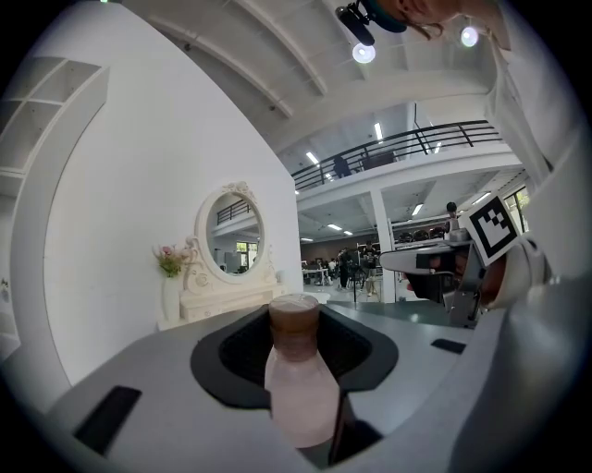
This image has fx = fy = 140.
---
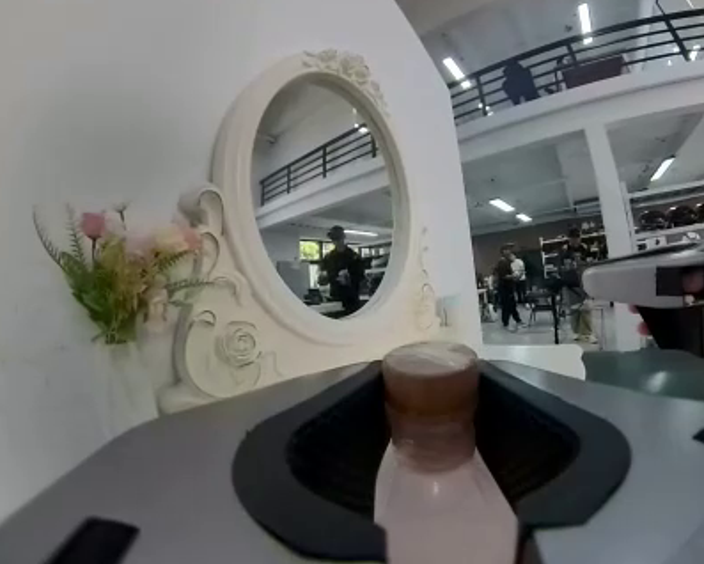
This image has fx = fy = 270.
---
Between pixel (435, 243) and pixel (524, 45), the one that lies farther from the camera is pixel (524, 45).
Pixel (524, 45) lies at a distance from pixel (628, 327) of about 4.79m.
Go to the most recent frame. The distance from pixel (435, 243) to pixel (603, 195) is 2.31m.
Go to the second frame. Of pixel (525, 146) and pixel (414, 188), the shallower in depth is pixel (414, 188).
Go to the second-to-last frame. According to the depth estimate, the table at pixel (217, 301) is 0.62m from the camera.
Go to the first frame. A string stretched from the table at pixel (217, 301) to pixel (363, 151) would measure 4.16m.
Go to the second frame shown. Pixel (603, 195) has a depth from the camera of 1.69m.
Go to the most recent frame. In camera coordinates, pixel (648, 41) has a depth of 1.04m.
